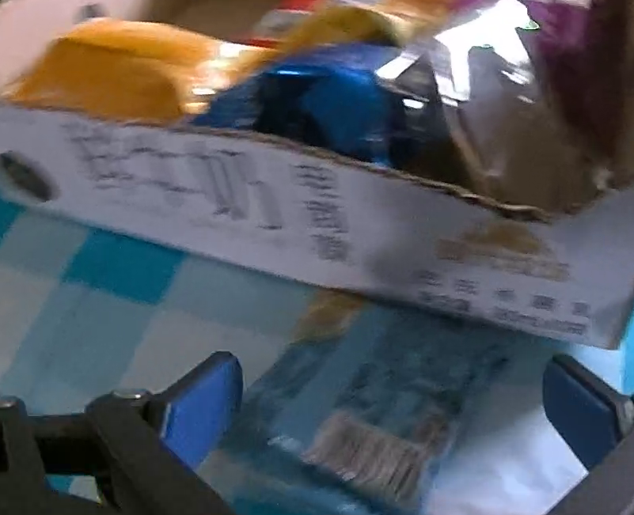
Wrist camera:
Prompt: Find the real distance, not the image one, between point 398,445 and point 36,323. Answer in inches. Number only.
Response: 6.1

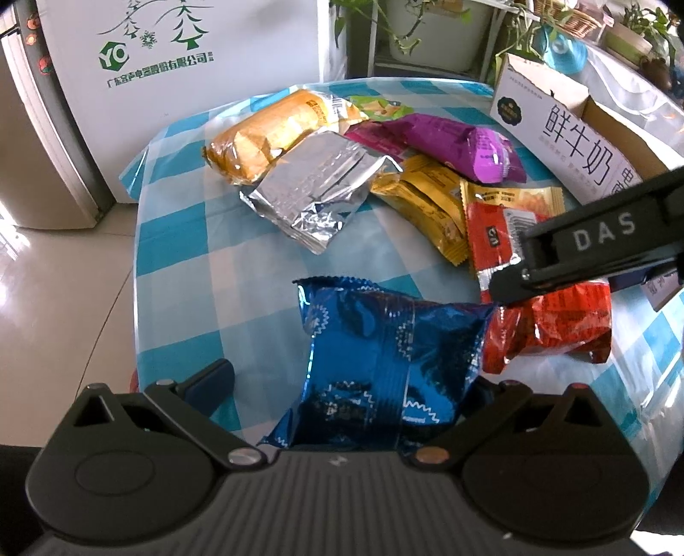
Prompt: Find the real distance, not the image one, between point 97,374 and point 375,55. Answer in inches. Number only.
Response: 32.1

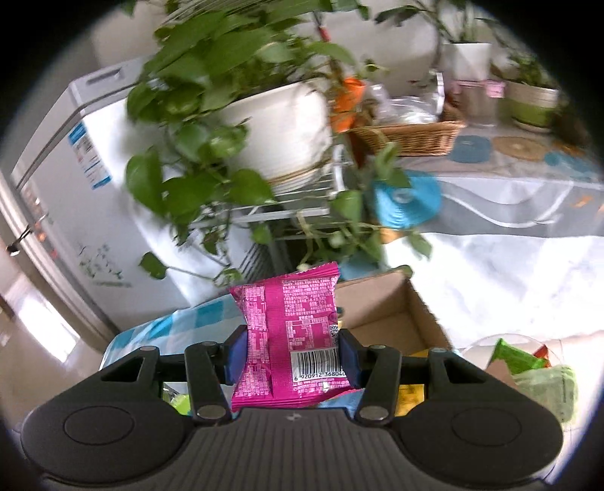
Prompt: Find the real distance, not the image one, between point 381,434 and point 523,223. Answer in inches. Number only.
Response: 17.6

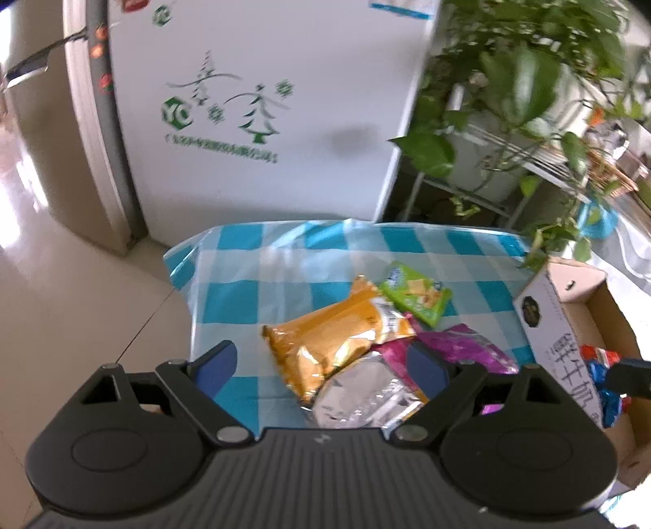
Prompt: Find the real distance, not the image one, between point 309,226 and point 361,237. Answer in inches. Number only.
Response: 2.8

